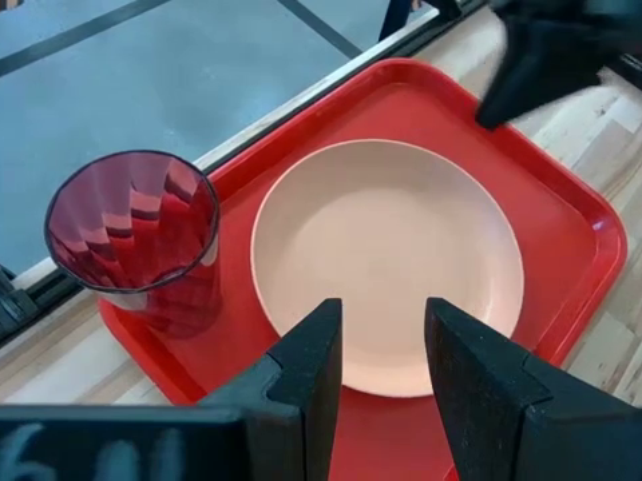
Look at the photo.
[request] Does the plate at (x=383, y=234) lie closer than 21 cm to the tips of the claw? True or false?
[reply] False.
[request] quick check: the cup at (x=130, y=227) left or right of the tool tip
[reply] The cup at (x=130, y=227)? left.
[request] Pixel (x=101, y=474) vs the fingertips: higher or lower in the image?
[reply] Pixel (x=101, y=474) is lower in the image.
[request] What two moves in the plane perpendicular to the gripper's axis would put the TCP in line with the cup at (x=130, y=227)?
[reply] Go 16.0 cm left and 3.4 cm down.
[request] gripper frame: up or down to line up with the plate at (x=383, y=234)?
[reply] Go down.
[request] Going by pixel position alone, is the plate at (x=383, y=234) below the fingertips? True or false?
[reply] False.
